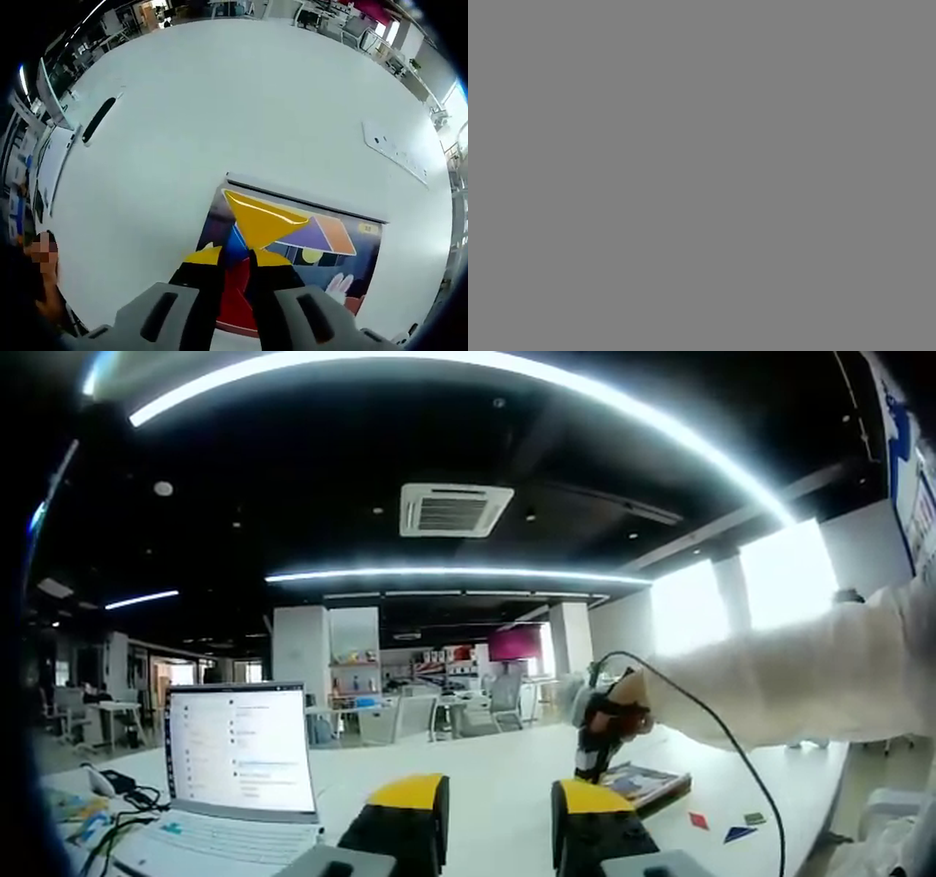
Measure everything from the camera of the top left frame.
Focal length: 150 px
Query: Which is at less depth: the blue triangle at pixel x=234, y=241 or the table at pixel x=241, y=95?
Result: blue triangle
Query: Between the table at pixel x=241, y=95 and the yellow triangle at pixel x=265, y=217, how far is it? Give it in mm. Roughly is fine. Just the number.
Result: 173
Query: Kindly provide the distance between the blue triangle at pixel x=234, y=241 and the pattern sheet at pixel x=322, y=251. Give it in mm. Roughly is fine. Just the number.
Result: 84
